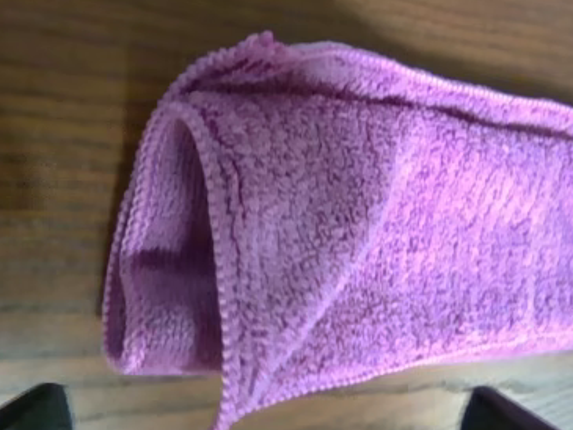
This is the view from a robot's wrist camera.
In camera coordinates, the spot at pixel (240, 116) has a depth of 12.7cm.
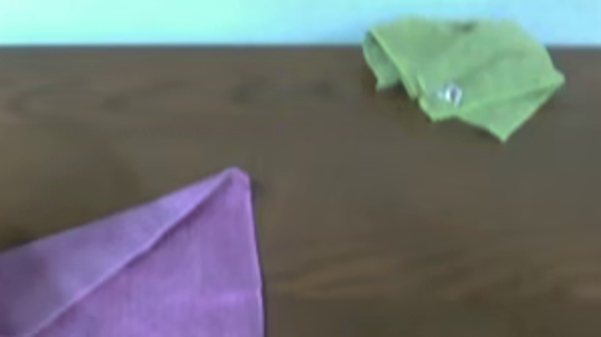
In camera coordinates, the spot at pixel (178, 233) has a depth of 57.7cm.
